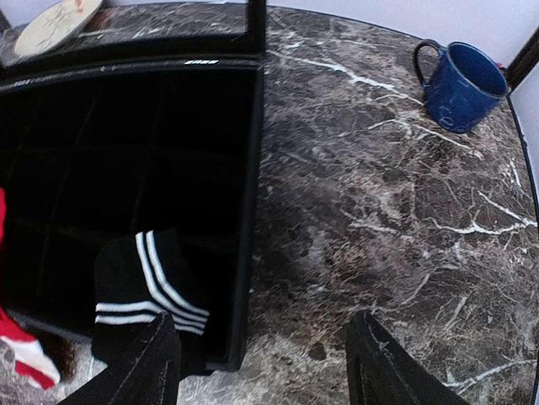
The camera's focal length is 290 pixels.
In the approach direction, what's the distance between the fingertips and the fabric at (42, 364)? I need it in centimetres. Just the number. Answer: 3.9
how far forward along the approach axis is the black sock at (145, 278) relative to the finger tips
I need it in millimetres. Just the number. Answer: 85
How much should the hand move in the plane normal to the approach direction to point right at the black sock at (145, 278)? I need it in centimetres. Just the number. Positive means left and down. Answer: (8.4, 4.4)
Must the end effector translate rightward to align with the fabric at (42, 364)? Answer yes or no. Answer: no
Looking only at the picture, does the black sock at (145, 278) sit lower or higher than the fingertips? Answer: higher
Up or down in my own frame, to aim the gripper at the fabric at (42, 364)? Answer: down
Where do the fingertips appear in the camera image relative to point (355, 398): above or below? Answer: above
